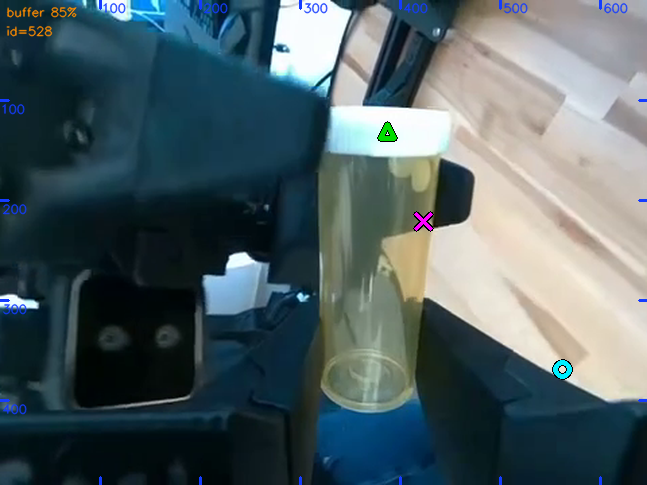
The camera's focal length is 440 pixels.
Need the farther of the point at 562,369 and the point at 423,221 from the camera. The point at 562,369.
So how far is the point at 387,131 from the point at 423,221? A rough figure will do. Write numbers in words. Two centimetres.
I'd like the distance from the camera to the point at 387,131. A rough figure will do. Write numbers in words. Eight centimetres.
